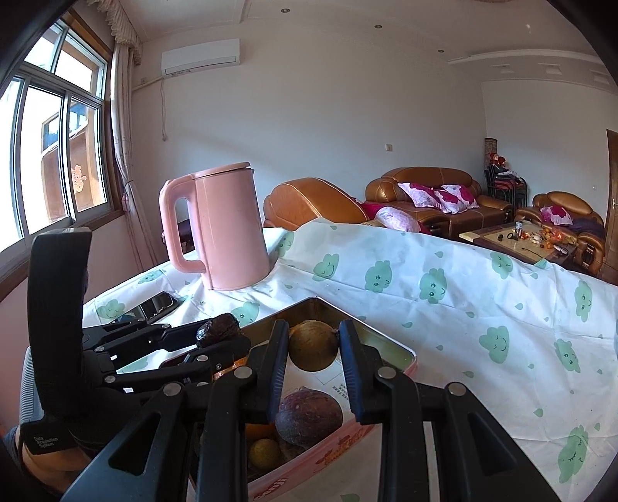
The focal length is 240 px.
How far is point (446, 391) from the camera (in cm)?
6.2
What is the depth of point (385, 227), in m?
1.369
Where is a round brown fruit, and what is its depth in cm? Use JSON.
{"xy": [313, 345], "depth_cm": 11.2}
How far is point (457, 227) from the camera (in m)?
2.048
